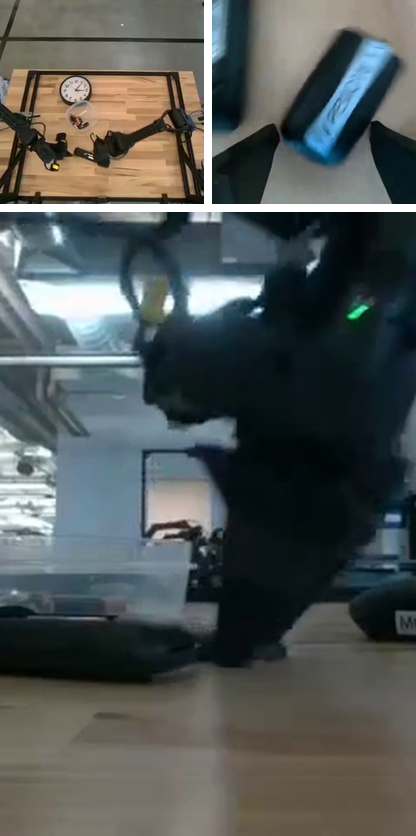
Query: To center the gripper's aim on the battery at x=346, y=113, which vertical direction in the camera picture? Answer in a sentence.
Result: The gripper should go up.
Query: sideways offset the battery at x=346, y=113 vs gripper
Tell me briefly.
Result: Estimate: 0.3 inches to the right.
